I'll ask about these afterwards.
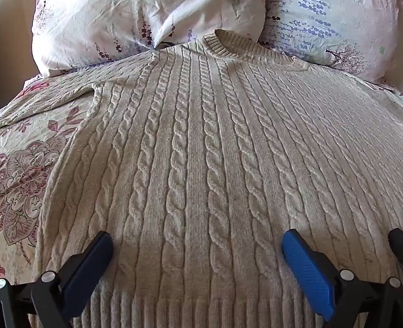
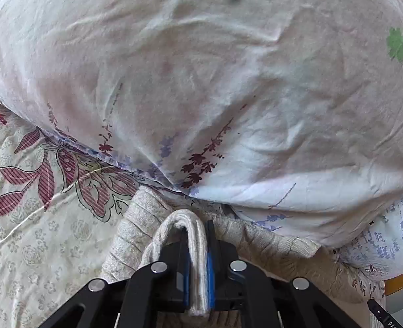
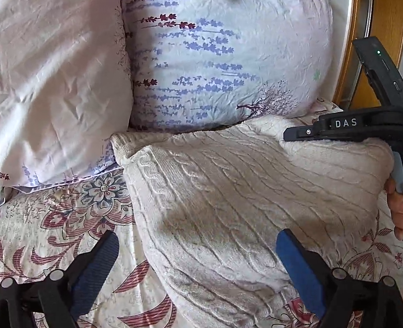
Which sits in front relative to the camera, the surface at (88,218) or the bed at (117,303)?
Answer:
bed at (117,303)
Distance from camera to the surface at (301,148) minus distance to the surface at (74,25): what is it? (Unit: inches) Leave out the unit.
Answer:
3.0
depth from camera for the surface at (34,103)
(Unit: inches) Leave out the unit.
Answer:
5.6
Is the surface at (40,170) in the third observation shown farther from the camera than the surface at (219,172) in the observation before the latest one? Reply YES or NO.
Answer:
YES
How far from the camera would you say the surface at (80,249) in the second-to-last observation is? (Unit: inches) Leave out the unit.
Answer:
4.1
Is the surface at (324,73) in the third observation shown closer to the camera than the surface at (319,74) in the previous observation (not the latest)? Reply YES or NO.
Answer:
NO
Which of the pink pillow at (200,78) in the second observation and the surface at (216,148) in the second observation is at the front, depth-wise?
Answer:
pink pillow at (200,78) in the second observation
